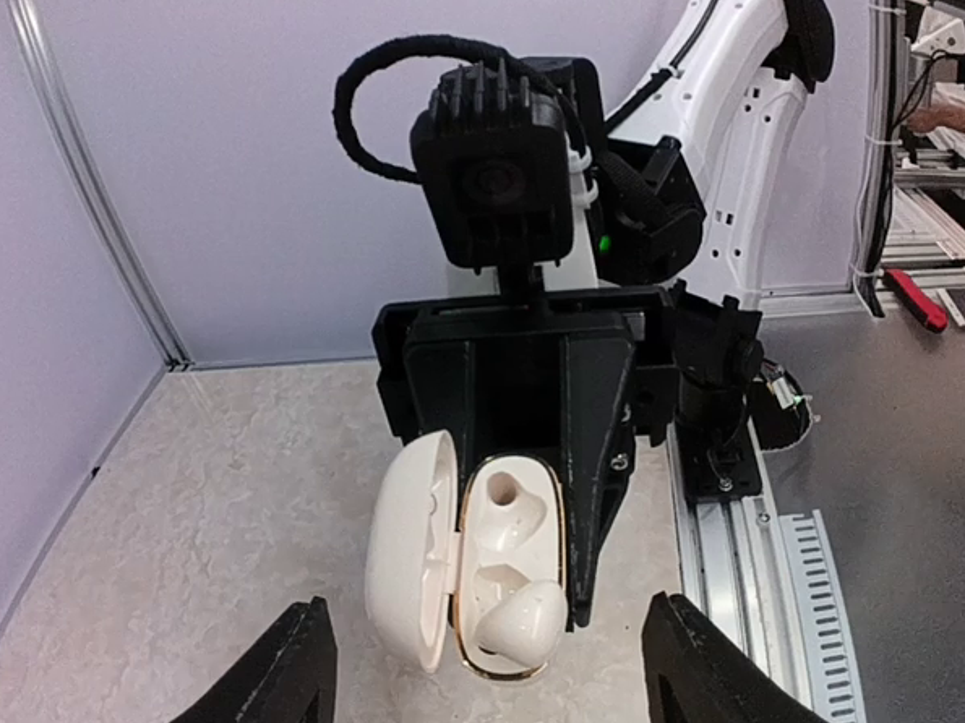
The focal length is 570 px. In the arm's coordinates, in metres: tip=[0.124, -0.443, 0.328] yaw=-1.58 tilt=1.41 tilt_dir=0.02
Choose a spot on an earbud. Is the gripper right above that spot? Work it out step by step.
Earbud: at (523, 628)
Spot straight below the gripper: (496, 648)
Offset right in the picture ≈ 0.005 m
Offset up in the picture ≈ 0.003 m
Picture right, in the arm's axes = (cos(yaw), sin(yaw)) = (cos(-1.58), sin(-1.58)) = (-0.009, -1.000)
Picture up, in the arm's axes = (-sin(yaw), cos(yaw)) = (1.000, -0.009)
Move = offset right × picture right + offset up × picture up = 0.005 × (-0.009, -1.000) + 0.003 × (1.000, -0.009) = (0.003, -0.005) m
Goal = tip + move = (0.124, -0.443) + (0.003, -0.005) = (0.127, -0.448) m
Distance to move = √(0.003² + (-0.005)²) = 0.006 m
Lined up (within 0.02 m)? 0.006 < 0.02, so yes
